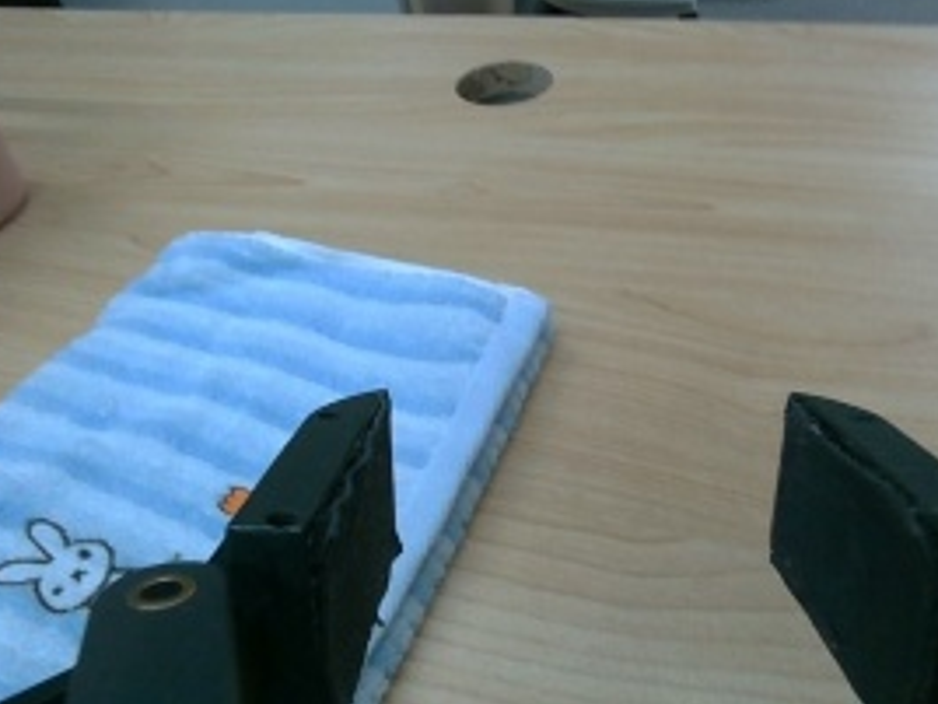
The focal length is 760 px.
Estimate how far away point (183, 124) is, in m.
0.386
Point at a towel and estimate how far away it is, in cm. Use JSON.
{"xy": [85, 488], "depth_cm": 20.2}
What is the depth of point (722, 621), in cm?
18.0
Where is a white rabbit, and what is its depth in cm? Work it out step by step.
Position in the image: (71, 572)
Edges: (41, 600), (70, 541)
Size in the image = √((70 - 41)² + (600 - 541)²) = 66 px
Actual size ≈ 1.5 cm
Depth = focal length · actual size / size in the image = 760 · 1.5 / 66 = 17.3 cm
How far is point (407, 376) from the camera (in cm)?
22.5
